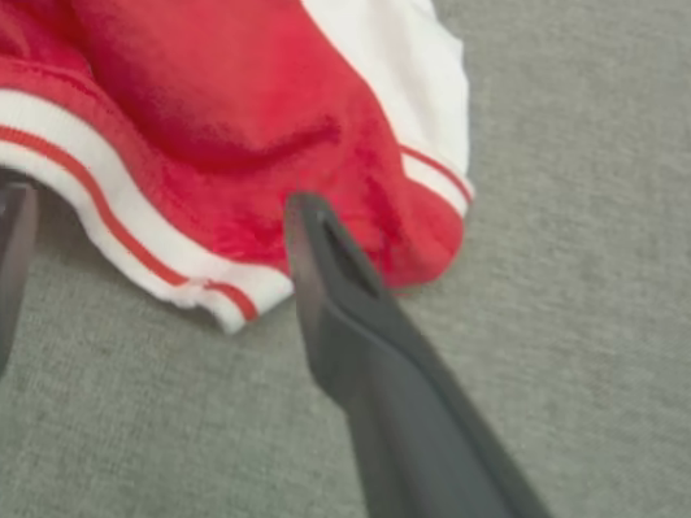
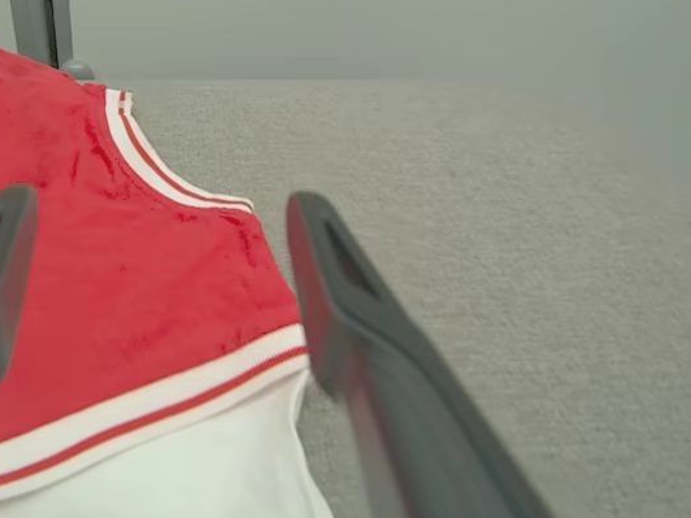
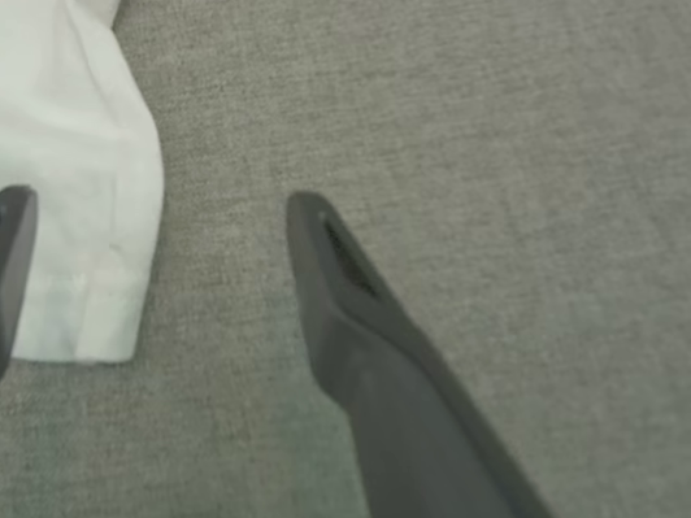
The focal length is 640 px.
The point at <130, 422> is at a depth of 12.9 cm.
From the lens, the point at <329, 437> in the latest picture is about 13.6 cm away.
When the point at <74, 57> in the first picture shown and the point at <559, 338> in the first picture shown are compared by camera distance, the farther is the point at <559, 338> in the first picture shown.
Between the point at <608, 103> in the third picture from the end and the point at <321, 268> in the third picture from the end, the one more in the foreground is the point at <321, 268> in the third picture from the end.
